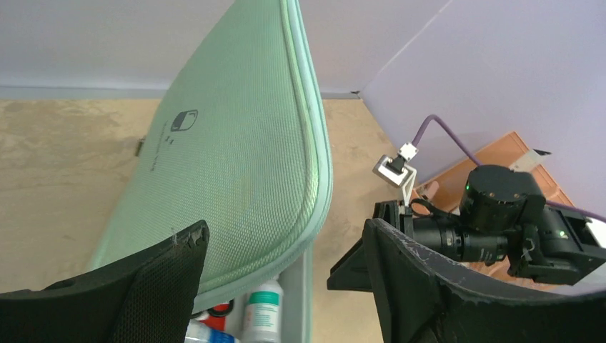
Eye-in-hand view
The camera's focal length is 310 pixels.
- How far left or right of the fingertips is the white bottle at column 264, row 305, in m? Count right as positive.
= -0.042
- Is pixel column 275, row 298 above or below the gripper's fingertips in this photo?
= Below
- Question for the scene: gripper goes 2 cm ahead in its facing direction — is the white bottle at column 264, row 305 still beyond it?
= Yes
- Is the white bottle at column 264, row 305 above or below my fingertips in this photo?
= Below
